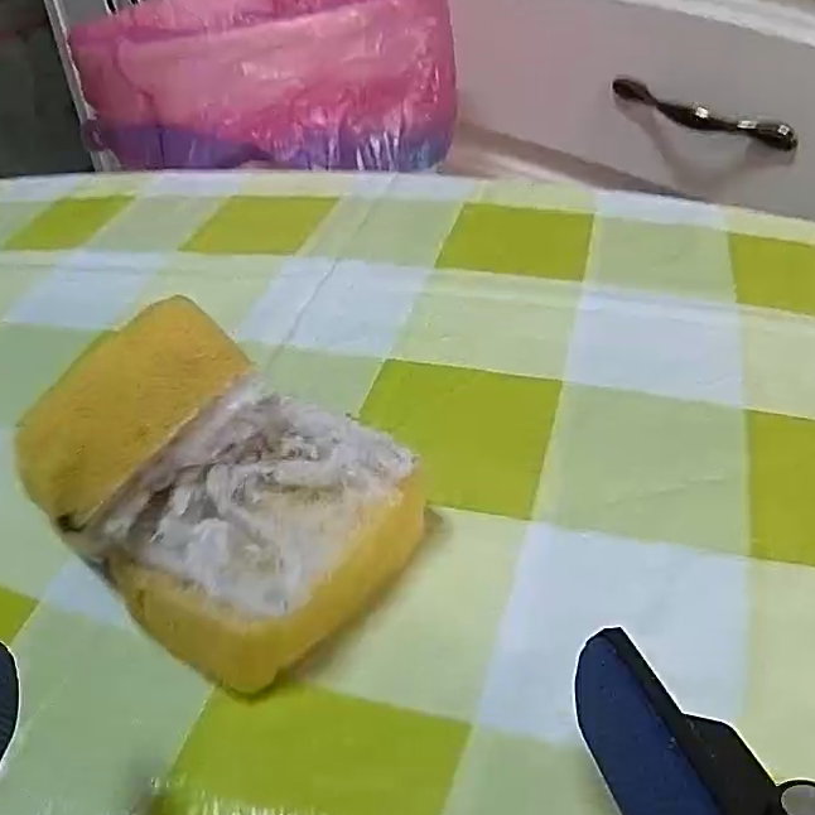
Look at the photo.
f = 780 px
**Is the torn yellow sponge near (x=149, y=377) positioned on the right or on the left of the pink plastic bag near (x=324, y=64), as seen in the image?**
left

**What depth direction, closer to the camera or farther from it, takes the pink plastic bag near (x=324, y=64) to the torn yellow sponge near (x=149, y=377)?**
closer

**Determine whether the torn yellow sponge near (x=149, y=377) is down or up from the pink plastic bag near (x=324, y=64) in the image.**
down

